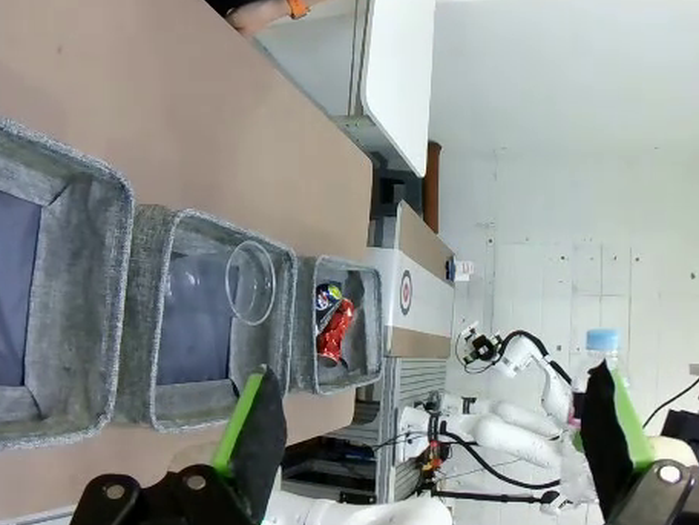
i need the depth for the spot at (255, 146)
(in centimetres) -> 79.6 centimetres
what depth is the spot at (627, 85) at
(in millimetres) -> 2518 millimetres
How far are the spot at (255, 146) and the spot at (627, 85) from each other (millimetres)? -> 2441 millimetres
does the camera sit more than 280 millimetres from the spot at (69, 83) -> yes
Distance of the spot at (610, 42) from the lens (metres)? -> 2.193 metres
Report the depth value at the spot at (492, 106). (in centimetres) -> 302.9 centimetres
